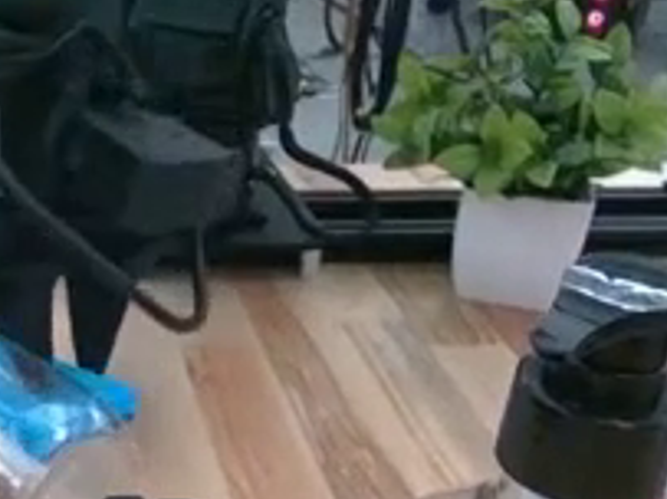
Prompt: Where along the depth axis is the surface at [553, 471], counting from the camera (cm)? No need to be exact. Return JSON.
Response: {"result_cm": 22}

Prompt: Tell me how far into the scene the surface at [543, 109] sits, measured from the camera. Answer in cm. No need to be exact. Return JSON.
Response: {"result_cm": 61}

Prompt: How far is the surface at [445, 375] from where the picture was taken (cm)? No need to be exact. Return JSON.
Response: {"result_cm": 57}

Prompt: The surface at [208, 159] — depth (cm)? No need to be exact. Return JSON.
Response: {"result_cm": 44}

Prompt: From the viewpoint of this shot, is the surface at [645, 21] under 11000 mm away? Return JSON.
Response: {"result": true}

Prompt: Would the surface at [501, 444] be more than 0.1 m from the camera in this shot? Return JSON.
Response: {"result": true}

